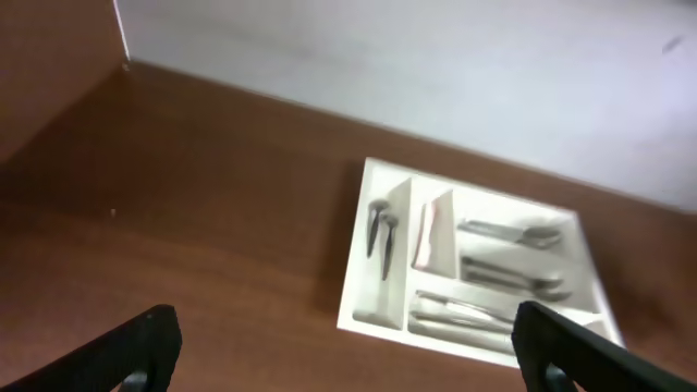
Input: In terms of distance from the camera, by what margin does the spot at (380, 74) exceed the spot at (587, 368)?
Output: Roughly 67.0 cm
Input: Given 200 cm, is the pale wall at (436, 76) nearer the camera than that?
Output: Yes
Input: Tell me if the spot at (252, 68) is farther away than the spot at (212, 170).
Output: Yes
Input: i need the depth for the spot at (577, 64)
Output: Roughly 66.4 cm
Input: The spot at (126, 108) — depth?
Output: Roughly 69.0 cm
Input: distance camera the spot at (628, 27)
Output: Roughly 60.7 cm
